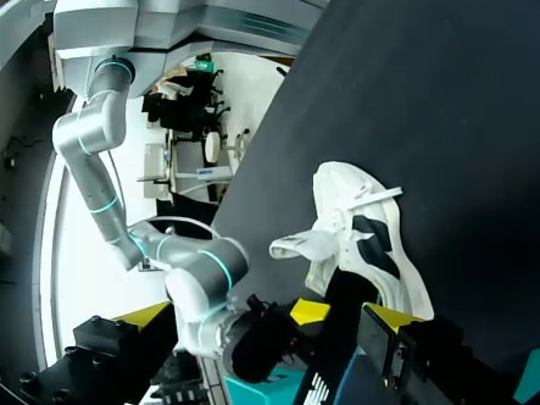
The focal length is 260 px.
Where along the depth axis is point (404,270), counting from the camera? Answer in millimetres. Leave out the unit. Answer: 290
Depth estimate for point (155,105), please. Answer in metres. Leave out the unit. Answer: 3.146
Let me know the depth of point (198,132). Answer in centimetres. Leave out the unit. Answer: 356.2
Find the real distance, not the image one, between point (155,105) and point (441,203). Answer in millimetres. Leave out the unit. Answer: 3651
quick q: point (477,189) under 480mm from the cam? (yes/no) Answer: yes
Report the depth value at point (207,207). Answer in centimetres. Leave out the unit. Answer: 246.6
